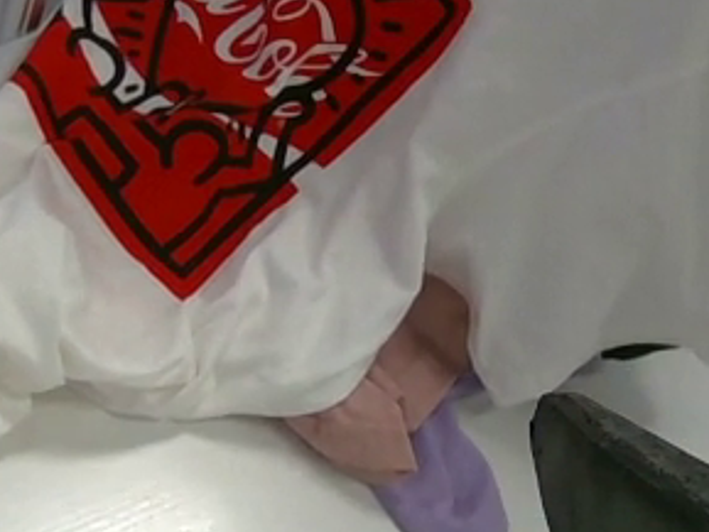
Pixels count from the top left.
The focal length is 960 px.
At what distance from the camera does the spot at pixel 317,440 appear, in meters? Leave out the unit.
0.517
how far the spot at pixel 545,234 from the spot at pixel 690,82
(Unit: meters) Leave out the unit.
0.110
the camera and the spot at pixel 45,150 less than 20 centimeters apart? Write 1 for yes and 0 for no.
0
